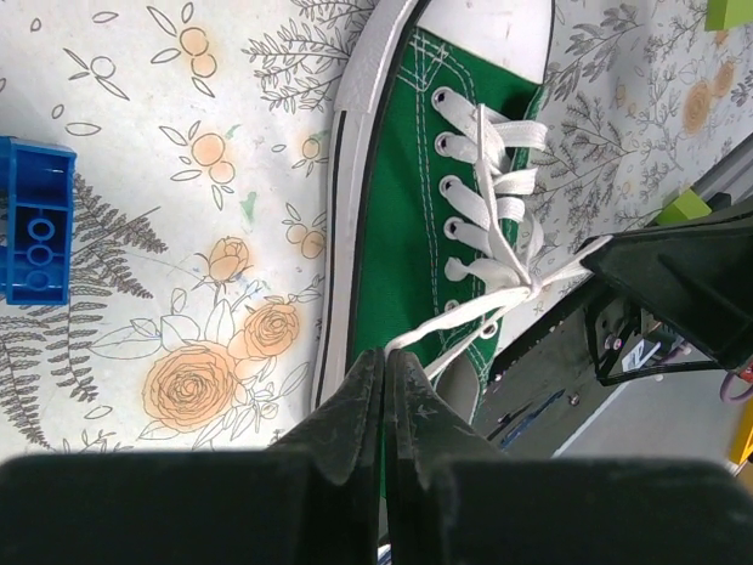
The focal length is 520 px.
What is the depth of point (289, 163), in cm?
21.7
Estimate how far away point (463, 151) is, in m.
0.21
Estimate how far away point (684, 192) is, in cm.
41.9
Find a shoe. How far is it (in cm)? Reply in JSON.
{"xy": [426, 272], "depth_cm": 23.2}
